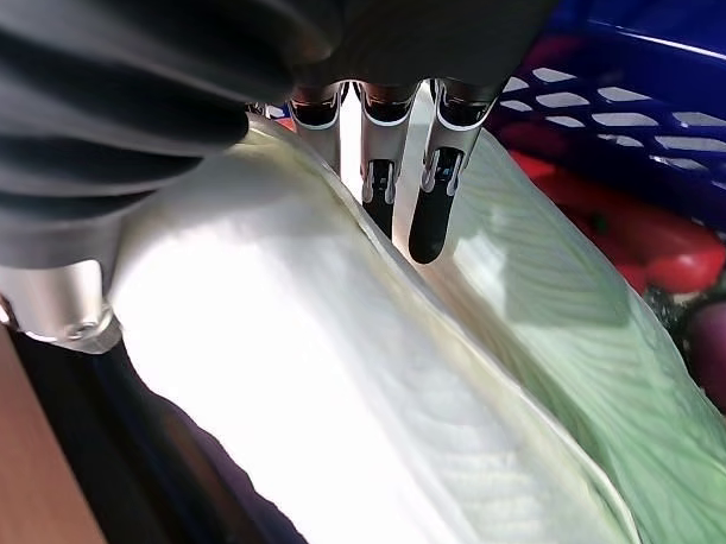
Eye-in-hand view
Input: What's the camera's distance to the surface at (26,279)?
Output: 2.4 inches
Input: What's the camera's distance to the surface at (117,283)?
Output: 3.0 inches
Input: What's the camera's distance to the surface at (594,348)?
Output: 6.0 inches
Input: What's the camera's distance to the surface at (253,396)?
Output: 3.2 inches
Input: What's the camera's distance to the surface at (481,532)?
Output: 3.4 inches
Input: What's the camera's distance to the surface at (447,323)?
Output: 3.5 inches
